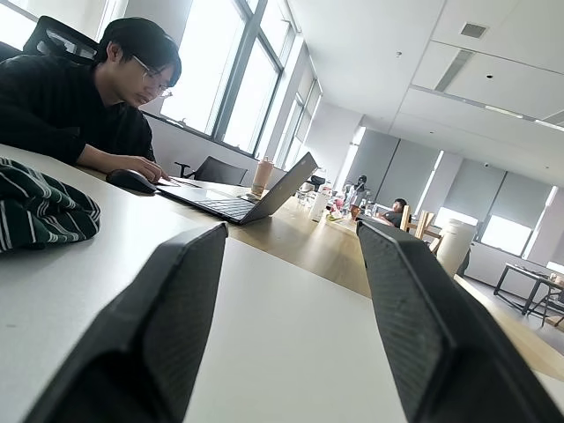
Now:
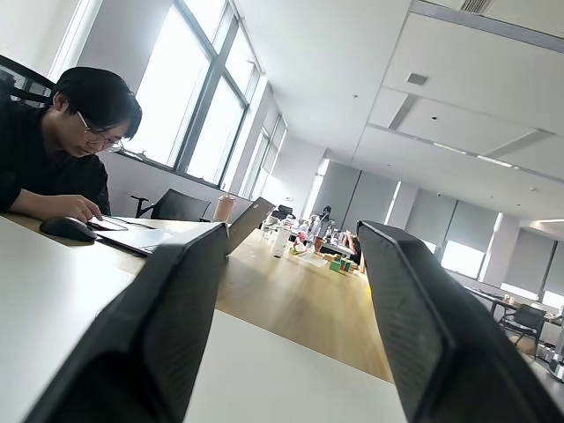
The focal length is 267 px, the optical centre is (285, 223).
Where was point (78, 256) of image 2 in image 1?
[144, 203]
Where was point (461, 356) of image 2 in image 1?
on the gripper
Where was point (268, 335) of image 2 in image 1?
[321, 280]
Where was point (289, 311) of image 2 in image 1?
[336, 265]
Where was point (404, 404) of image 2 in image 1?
on the gripper
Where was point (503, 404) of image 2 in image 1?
on the gripper
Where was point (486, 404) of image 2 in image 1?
on the gripper
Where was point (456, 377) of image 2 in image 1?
on the gripper
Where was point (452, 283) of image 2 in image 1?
on the gripper
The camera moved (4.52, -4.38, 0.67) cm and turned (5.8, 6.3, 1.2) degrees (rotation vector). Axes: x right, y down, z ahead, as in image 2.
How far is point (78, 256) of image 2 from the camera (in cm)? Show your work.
In image 1: (144, 203)
Lens distortion: small
Without the rotation = (144, 203) rotated by (-5.8, -6.3, -1.2) degrees = (104, 233)
Disparity in x = 104 - 78 = 26 px
Pixels from centre = 104 - 285 = -181 px
Depth = (focal length × move right - pixels from centre × move ahead) / disparity = (267 × 4.52 - (-181) × 0.67) / 26 = (1206.84 - (-121.27)) / 26 = 1328.11 / 26 = 51.1 cm
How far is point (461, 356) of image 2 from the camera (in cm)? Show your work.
In image 1: it moves with the camera, so can't triangulate
Depth ≈ 5.2 cm
